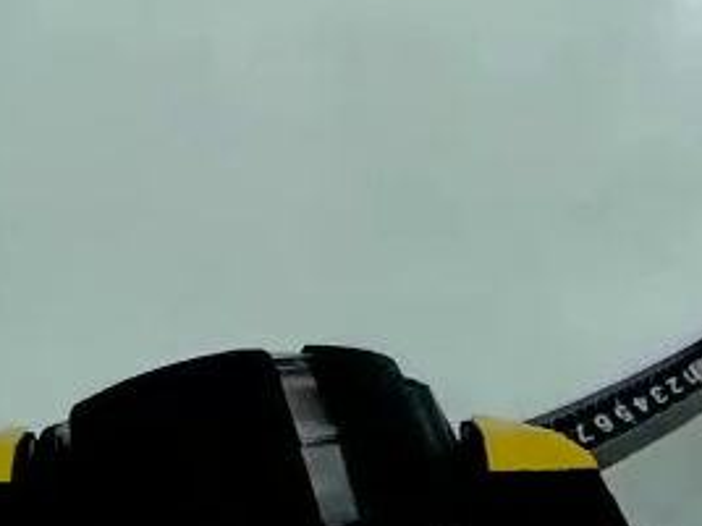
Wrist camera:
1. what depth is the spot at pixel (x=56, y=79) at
25.5 cm.
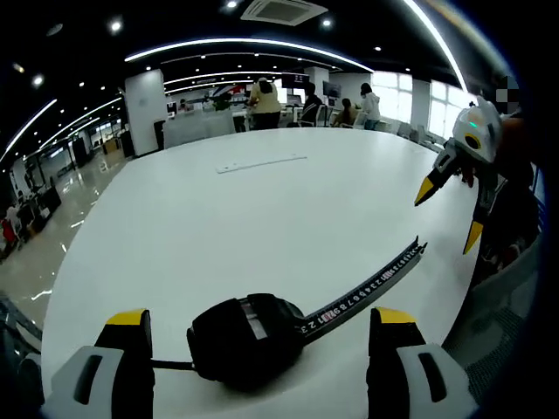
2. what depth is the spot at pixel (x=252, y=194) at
38.5 cm.
